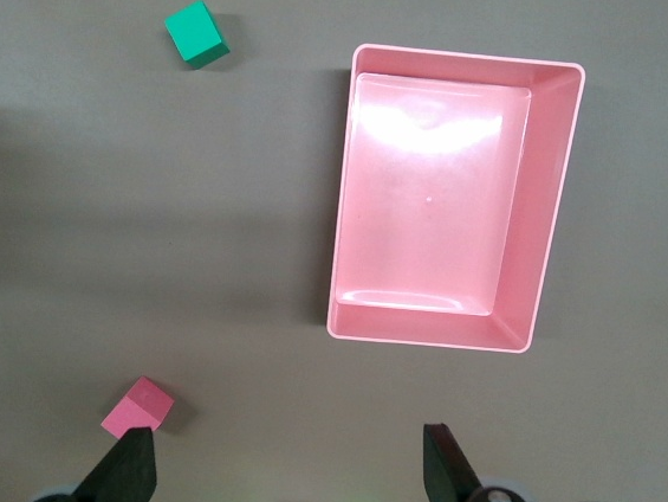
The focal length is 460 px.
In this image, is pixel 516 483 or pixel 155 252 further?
pixel 516 483

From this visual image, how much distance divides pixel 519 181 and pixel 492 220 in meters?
0.059

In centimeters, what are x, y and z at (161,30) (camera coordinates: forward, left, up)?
(55.3, 21.0, 26.8)

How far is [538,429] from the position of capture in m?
0.676

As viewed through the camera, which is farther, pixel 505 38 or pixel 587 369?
pixel 587 369

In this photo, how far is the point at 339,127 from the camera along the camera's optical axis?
582mm

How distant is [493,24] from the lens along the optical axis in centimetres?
55.9

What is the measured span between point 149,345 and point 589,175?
0.636 meters

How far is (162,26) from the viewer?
55.2cm

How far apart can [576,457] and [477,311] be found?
0.288 m

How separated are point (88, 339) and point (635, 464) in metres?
0.834

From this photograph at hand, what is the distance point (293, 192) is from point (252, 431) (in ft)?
1.181

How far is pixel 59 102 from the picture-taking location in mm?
568

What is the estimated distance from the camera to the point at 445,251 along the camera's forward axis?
24.38 inches

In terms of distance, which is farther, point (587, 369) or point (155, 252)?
point (587, 369)

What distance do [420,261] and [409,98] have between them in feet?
0.685

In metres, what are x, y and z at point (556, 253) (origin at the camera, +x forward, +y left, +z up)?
(0.620, -0.298, -0.004)

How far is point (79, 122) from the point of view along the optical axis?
0.573 meters

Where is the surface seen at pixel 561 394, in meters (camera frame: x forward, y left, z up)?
(0.665, -0.330, -0.209)

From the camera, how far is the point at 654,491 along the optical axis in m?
0.702

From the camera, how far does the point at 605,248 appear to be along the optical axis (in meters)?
0.619
